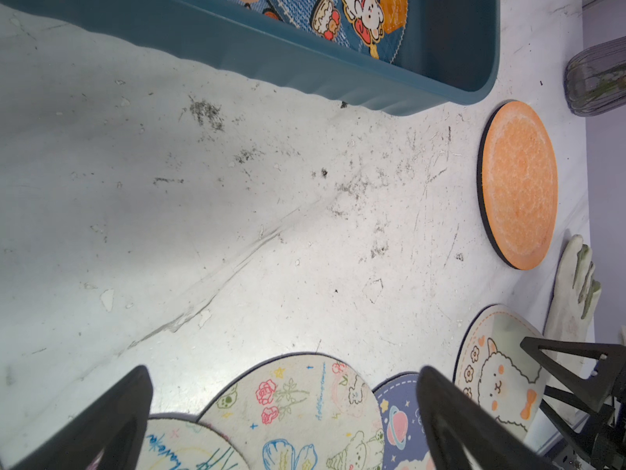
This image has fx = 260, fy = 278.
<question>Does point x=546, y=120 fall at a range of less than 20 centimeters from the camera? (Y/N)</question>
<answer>N</answer>
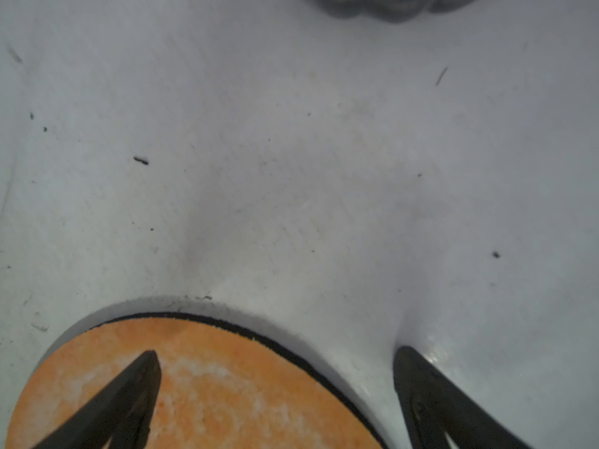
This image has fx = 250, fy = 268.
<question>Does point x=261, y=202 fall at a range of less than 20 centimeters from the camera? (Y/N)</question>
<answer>Y</answer>
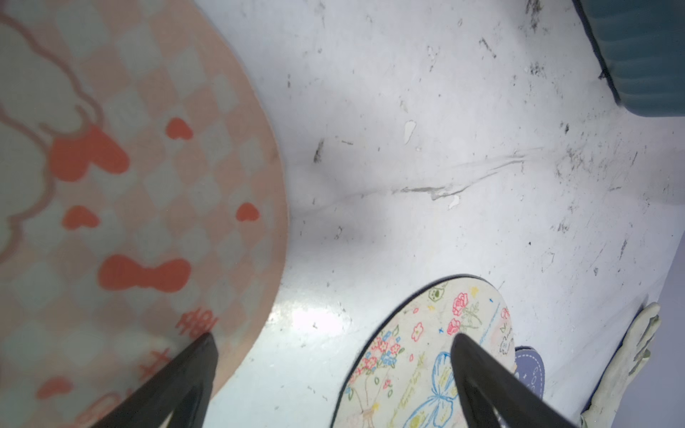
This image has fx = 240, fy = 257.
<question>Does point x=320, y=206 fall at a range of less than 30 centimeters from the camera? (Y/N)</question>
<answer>Y</answer>
